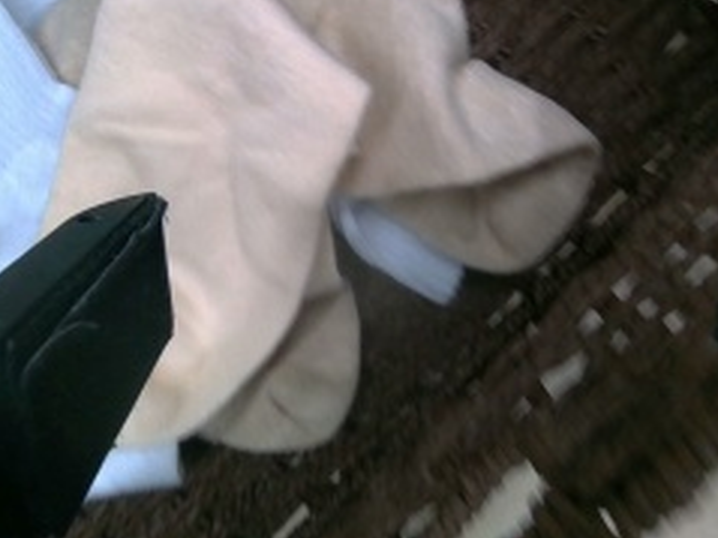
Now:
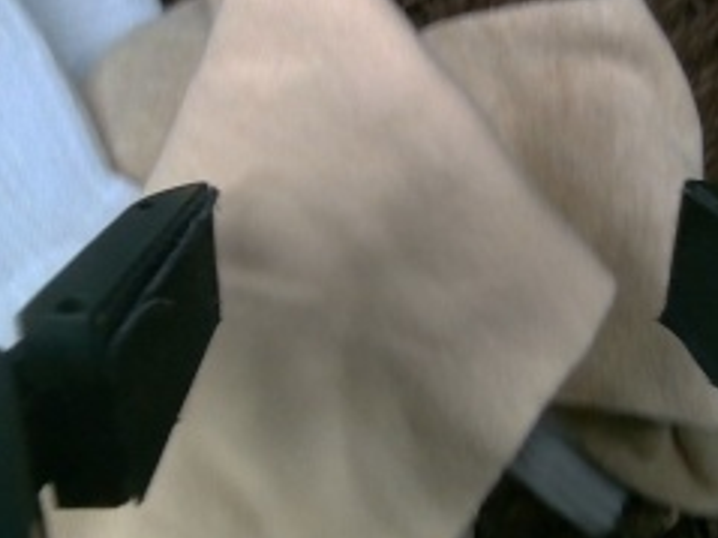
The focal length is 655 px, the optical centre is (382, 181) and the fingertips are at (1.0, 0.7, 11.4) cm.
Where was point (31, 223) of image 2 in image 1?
[11, 128]
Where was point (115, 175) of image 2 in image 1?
[61, 85]
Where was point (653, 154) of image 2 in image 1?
[416, 17]
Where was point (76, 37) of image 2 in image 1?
[26, 6]
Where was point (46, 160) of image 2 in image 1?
[15, 83]
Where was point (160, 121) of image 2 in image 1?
[85, 44]
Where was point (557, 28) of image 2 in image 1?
out of view
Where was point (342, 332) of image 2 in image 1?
[219, 159]
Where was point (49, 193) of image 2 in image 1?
[20, 106]
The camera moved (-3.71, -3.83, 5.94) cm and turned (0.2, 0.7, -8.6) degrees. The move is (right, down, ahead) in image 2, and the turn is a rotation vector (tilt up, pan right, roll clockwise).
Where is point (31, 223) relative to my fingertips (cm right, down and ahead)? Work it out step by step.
In image 1: (11, 128)
Lens distortion: small
Corrected for the turn = (11, 128) rotated by (-0.2, -0.7, 8.6) degrees = (13, 74)
Parallax in y = 74 - 223 = -149 px
Pixels from centre = 74 - 181 = -107 px
Depth = (focal length * move down - pixels from centre * move ahead) / parallax = (655 * (-3.83) - (-107) * 5.94) / (-149) = (-2508.65 - (-635.58)) / (-149) = -1873.07 / (-149) = 12.6 cm
Right of the camera = (x - centre x) * depth / focal length = (31 - 382) * 12.6 / 655 = -6.8 cm
Down from the camera = (y - centre y) * depth / focal length = (223 - 181) * 12.6 / 655 = 0.8 cm
Offset = (right, down, depth) - fingertips = (-6.8, 0.8, 12.6) - (1.0, 0.7, 11.4) = (-7.8, 0.1, 1.2) cm
Between the fingers? no
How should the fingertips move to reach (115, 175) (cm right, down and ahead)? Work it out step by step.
In image 1: (61, 85)
Lens distortion: small
Corrected for the turn = (61, 85) rotated by (-0.2, -0.7, 8.6) degrees = (69, 39)
Parallax in y = 39 - 175 = -136 px
Pixels from centre = 39 - 181 = -142 px
Depth = (focal length * move down - pixels from centre * move ahead) / parallax = (655 * (-3.83) - (-142) * 5.94) / (-136) = (-2508.65 - (-843.48)) / (-136) = -1665.17 / (-136) = 12.2 cm
Right of the camera = (x - centre x) * depth / focal length = (115 - 382) * 12.2 / 655 = -5.0 cm
Down from the camera = (y - centre y) * depth / focal length = (175 - 181) * 12.2 / 655 = -0.1 cm
Offset = (right, down, depth) - fingertips = (-5.0, -0.1, 12.2) - (1.0, 0.7, 11.4) = (-6.0, -0.8, 0.8) cm
Between the fingers? no
